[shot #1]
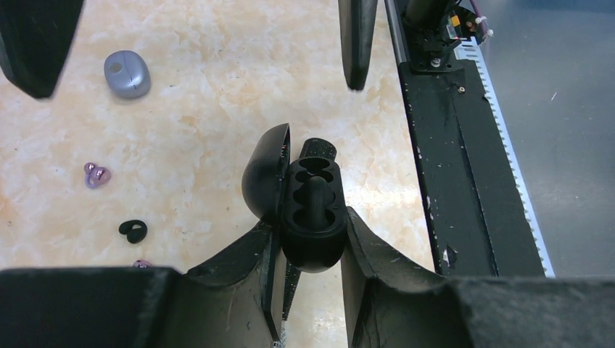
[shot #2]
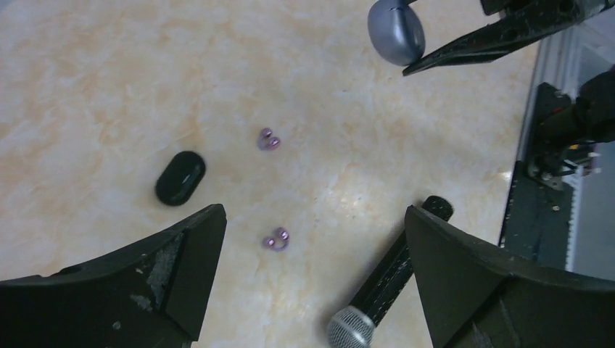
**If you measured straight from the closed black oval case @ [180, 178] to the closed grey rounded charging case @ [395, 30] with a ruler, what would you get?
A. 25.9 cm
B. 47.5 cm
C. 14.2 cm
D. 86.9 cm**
A

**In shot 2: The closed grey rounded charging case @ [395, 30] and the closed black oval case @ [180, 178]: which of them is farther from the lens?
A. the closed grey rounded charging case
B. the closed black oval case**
B

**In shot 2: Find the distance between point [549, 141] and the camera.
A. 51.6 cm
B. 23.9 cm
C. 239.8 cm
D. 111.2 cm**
A

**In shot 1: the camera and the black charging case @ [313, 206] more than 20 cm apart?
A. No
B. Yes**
A

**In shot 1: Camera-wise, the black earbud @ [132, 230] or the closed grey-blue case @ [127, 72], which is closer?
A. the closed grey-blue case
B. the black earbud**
B

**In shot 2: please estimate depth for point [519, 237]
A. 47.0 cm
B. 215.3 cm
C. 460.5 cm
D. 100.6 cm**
A

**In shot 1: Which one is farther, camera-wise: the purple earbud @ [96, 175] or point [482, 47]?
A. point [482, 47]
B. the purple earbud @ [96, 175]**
A

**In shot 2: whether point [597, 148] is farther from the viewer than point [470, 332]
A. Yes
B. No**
A

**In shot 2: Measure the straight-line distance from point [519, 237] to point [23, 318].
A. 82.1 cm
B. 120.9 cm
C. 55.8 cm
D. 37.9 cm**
C

